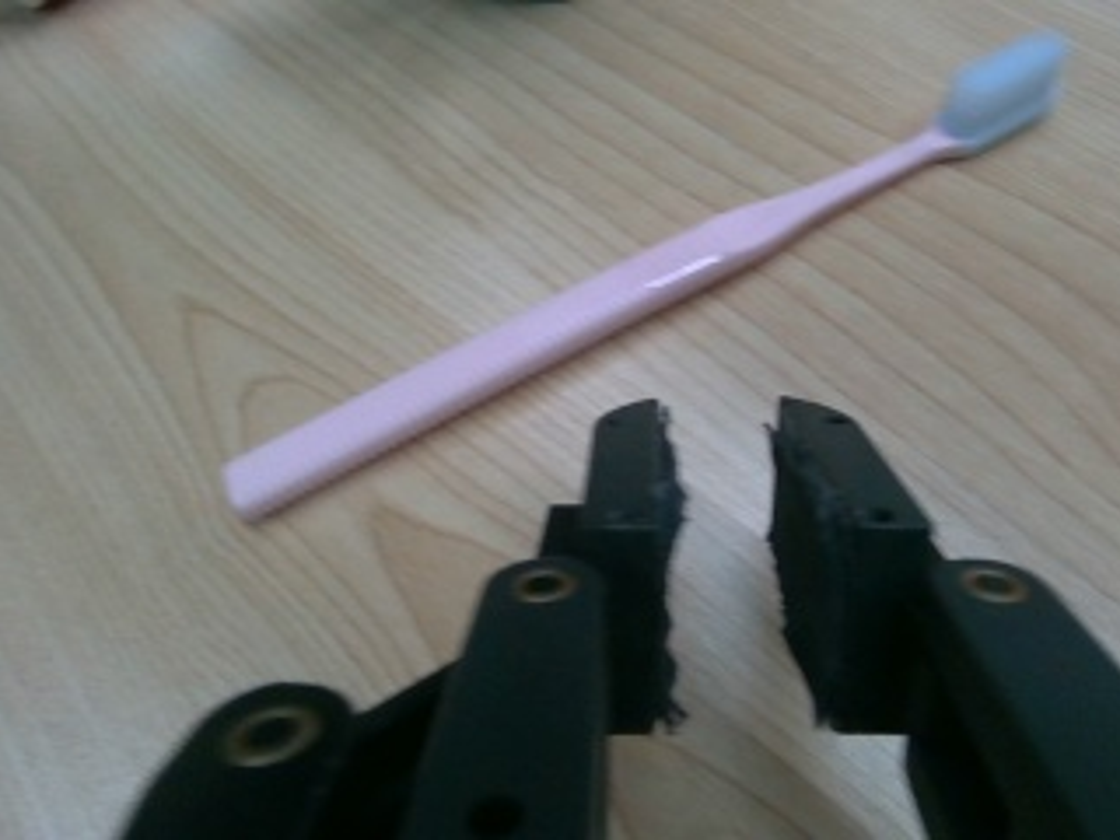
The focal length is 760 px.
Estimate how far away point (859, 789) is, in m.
0.112
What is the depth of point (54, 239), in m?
0.180
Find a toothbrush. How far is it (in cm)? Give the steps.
Location: (1002, 96)
Edges: (233, 507), (1063, 62)
Size in the image = √((1063 − 233)² + (507 − 62)²) = 942 px
Actual size ≈ 19.4 cm
Distance from the camera = focal length × actual size / size in the image = 760 × 19.4 / 942 = 15.7 cm
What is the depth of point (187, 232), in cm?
17.7
